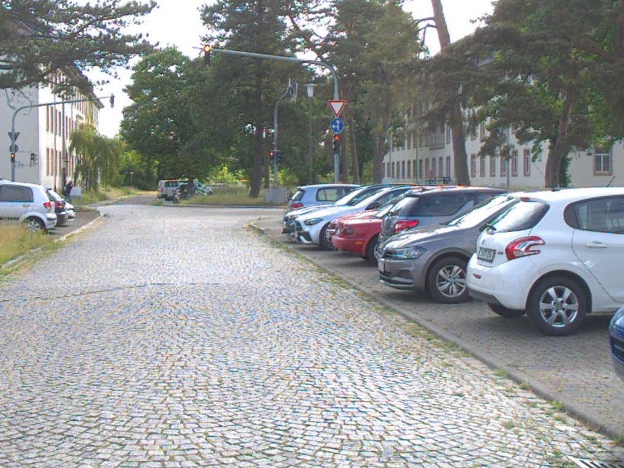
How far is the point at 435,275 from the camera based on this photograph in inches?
537

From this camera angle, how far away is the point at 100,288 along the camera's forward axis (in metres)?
14.3

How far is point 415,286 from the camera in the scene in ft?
44.9

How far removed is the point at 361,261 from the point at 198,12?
55.9 meters

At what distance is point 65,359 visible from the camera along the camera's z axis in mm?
8464

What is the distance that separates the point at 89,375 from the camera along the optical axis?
7812 mm

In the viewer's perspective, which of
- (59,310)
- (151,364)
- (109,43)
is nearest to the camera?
(151,364)

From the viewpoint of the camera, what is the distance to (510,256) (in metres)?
11.0

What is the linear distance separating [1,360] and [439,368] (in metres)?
3.81

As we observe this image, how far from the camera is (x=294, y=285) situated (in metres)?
15.4

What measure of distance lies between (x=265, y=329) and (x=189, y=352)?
1891mm

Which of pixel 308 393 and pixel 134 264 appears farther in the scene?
pixel 134 264

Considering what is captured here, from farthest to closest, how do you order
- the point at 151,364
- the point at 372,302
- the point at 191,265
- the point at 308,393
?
1. the point at 191,265
2. the point at 372,302
3. the point at 151,364
4. the point at 308,393

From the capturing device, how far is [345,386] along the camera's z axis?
25.1 feet

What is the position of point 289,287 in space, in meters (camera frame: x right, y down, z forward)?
(-0.34, 0.76, 14.83)

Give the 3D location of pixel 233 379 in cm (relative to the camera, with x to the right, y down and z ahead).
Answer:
(-61, 107, 771)

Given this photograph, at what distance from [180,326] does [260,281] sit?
5.27 metres

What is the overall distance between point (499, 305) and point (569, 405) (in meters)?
4.58

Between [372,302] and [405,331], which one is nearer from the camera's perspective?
[405,331]

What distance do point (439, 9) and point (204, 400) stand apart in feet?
140

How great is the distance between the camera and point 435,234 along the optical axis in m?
13.9

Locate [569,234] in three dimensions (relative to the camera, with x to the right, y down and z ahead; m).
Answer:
(2.71, 0.00, 10.84)

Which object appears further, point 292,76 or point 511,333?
point 292,76
